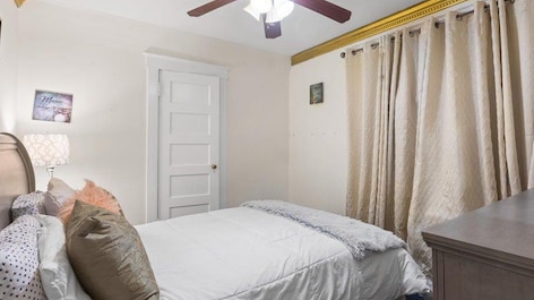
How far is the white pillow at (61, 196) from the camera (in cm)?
152.5
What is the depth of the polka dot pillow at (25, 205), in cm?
137.5
